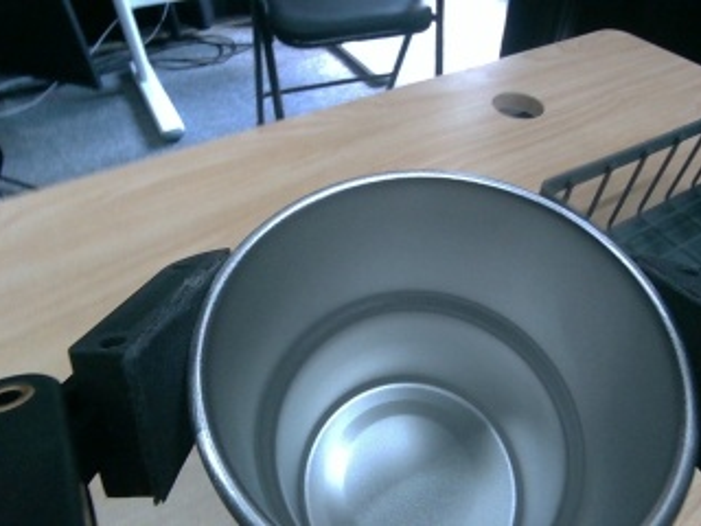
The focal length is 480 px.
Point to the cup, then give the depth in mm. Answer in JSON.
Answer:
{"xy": [443, 362], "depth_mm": 111}

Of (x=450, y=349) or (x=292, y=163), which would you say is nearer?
(x=450, y=349)

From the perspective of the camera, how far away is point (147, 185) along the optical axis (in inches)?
14.78

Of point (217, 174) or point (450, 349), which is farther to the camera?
point (217, 174)

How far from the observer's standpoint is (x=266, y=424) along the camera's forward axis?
0.297 feet

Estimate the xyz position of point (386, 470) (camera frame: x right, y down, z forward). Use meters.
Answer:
(0.008, 0.046, 0.105)

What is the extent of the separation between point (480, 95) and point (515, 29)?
115.0 centimetres

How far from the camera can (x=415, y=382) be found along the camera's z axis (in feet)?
0.378

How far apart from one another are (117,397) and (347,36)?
109.5 centimetres

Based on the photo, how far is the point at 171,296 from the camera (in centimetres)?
7.7

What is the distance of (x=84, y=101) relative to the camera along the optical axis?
166.8 cm

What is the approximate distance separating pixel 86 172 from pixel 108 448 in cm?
154.9

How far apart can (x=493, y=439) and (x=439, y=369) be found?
20mm

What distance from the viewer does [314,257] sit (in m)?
0.089

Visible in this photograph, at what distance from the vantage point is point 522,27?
4.573 ft

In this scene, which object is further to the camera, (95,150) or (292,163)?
(95,150)

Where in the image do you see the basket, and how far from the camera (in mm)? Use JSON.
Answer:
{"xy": [673, 235], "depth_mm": 287}

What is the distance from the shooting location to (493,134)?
1.372ft

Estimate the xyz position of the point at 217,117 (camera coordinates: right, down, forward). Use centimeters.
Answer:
(-42.1, -46.7, 155.1)
